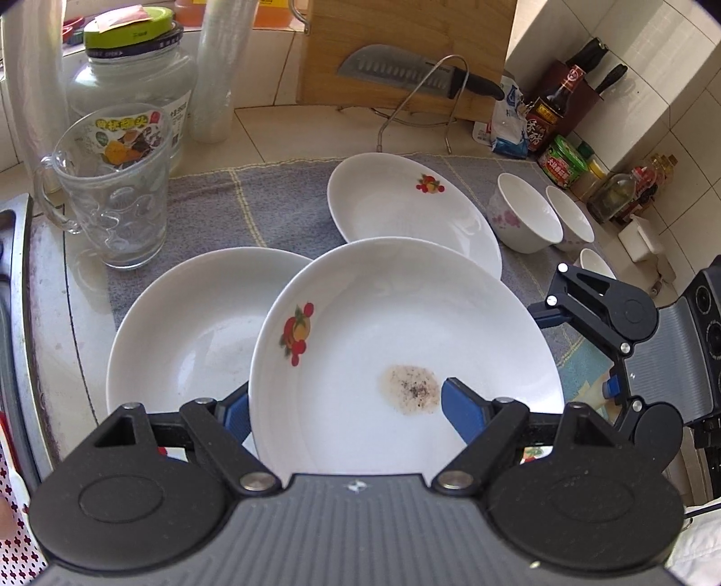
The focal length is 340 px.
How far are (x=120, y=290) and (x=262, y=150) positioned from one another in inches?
8.17

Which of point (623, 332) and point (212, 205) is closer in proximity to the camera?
point (623, 332)

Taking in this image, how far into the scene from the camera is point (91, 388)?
0.157 m

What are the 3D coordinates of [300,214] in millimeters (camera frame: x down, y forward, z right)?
(-76, 282, -48)

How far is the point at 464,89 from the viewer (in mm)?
393

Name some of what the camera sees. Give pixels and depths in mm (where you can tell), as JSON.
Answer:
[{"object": "plain plate", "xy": [189, 334], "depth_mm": 193}, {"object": "glass mug", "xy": [115, 199]}, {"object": "grey cloth", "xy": [253, 212], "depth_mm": 270}]

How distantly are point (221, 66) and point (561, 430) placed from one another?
0.345 m

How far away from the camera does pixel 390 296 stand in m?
0.185

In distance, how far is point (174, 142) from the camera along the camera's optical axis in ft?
0.788

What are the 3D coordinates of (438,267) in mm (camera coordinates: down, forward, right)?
(-20, 189, 47)

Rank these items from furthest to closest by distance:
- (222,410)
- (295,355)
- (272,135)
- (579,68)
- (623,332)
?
(579,68) > (272,135) > (623,332) > (295,355) > (222,410)

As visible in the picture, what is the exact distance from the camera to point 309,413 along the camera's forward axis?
0.147 meters

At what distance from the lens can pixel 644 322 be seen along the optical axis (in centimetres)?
16.5

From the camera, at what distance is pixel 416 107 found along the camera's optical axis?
0.373 meters

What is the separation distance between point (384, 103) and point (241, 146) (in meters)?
0.170

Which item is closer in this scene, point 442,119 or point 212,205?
point 212,205

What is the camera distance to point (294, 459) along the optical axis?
130 millimetres

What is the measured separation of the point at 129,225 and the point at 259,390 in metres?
0.137
